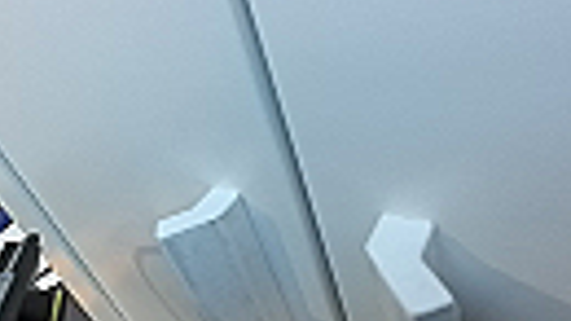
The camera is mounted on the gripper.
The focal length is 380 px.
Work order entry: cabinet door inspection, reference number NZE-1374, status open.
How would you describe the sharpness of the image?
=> The image is blurry and lacks fine detail.
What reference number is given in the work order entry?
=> NZE-1374
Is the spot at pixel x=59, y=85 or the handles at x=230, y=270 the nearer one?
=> Should be the handles at x=230, y=270.
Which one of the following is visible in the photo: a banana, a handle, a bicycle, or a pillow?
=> Handle
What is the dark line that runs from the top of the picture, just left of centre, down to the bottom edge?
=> A gap between two panels
